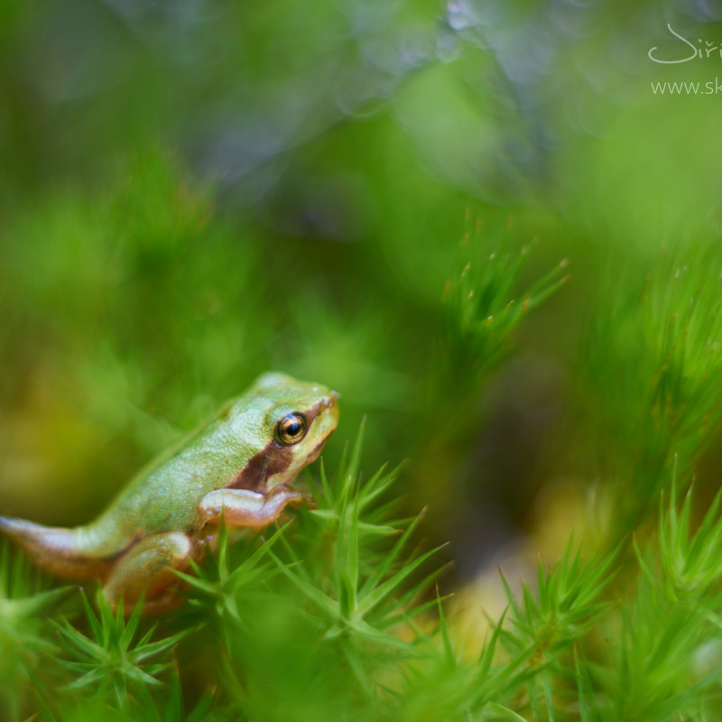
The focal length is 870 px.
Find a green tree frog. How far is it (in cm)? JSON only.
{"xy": [191, 495], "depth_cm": 4.7}
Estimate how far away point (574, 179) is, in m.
0.068
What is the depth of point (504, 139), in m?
0.068
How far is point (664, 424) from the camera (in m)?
0.047
